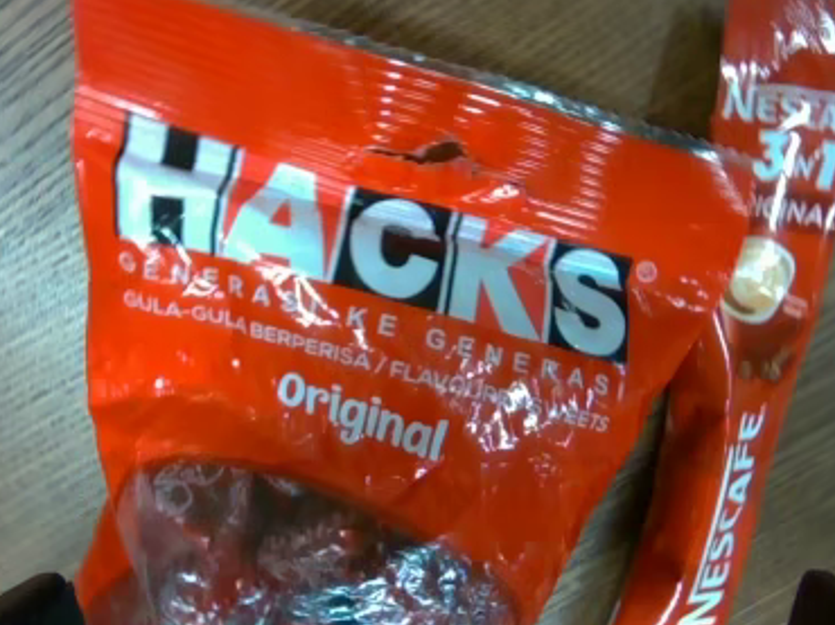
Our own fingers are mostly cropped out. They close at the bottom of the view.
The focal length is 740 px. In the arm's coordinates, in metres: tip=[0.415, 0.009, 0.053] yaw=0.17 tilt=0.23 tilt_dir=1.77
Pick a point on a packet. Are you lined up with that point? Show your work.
Packet: pixel (398, 314)
Spot straight below the gripper: (432, 531)
Gap right in the image ≈ -0.006 m
Gap up in the image ≈ 0.034 m
Image right, in the arm's axes = (cos(yaw), sin(yaw)) = (cos(0.17), sin(0.17)) = (0.986, 0.169)
Image up, in the arm's axes = (-sin(yaw), cos(yaw)) = (-0.169, 0.986)
Move = gap right · image right + gap up · image up = -0.006 · (0.986, 0.169) + 0.034 · (-0.169, 0.986) = (-0.012, 0.033) m
Goal = tip + move = (0.415, 0.009) + (-0.012, 0.033) = (0.403, 0.042) m
Distance to move = √((-0.012)² + 0.033²) = 0.035 m
Lined up (within 0.02 m)? 0.035 ≥ 0.02, so no
